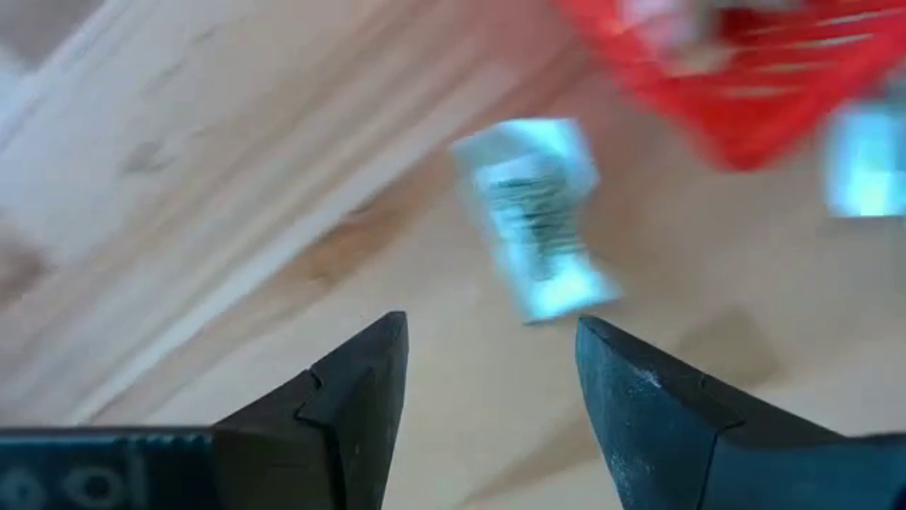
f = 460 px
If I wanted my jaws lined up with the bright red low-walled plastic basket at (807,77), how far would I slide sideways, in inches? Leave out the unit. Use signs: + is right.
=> 2.0
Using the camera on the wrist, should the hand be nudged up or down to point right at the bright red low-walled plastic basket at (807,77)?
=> up
